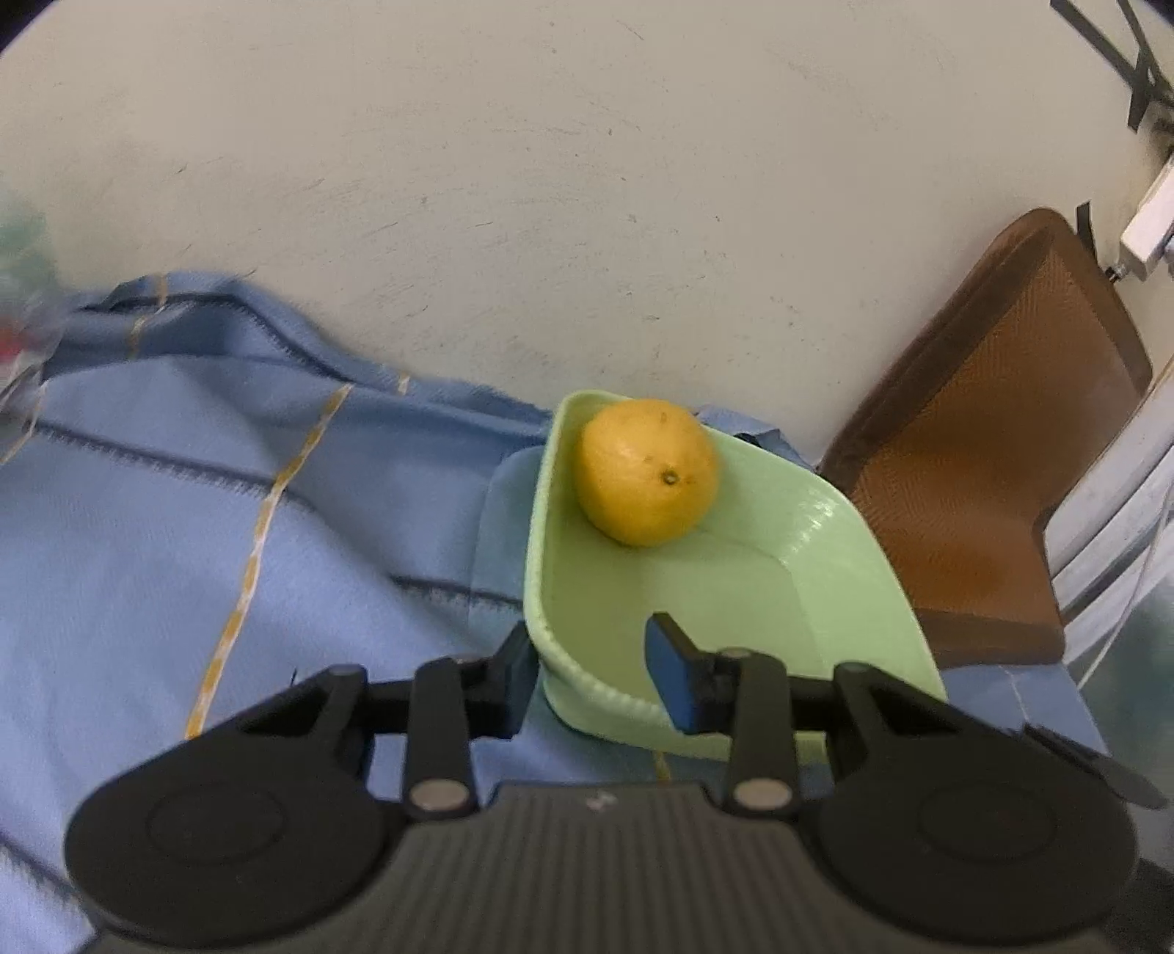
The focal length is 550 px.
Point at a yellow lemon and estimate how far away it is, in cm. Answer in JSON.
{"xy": [646, 461], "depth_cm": 21.0}
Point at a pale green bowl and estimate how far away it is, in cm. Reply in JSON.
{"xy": [780, 571], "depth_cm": 28.2}
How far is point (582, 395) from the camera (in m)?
0.238
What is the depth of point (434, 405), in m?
0.253
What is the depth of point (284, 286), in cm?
21.8
